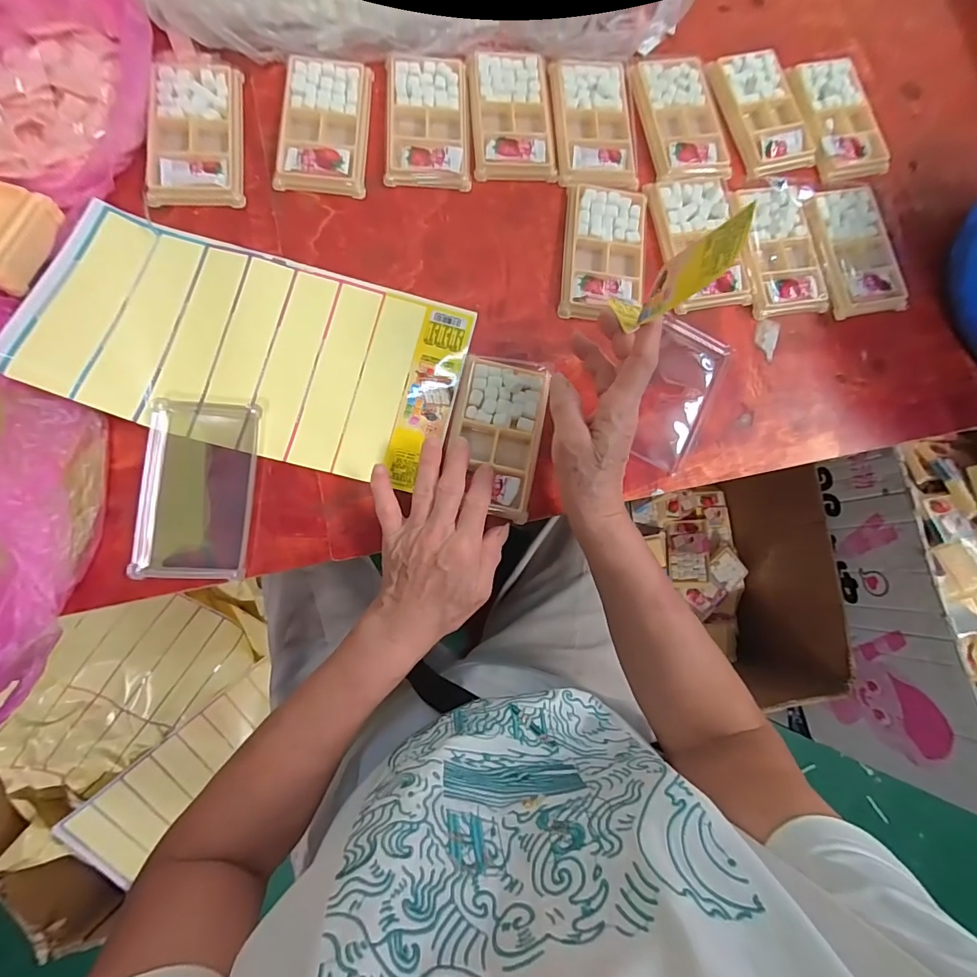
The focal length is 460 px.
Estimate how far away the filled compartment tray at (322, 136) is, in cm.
42.9
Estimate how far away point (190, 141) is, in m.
0.407
